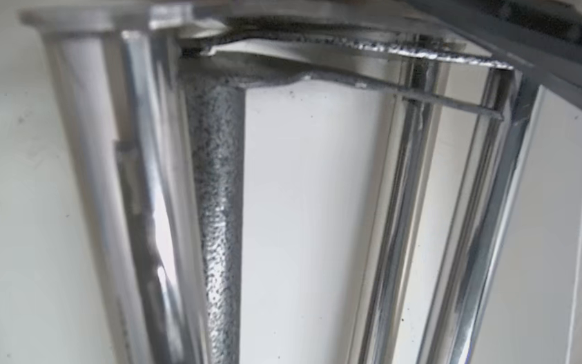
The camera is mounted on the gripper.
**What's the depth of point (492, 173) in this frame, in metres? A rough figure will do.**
From the viewpoint of this photo, point (492, 173) is 0.19 metres away.

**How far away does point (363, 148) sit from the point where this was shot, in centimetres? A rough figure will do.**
Point (363, 148) lies at roughly 22 centimetres from the camera.

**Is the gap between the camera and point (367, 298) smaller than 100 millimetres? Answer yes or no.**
No.

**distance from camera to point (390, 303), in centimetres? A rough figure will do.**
The estimated depth of point (390, 303) from the camera is 23 centimetres.

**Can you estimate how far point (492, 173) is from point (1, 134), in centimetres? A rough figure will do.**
The actual distance between point (1, 134) and point (492, 173) is close to 18 centimetres.

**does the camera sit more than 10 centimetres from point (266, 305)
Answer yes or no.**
Yes.

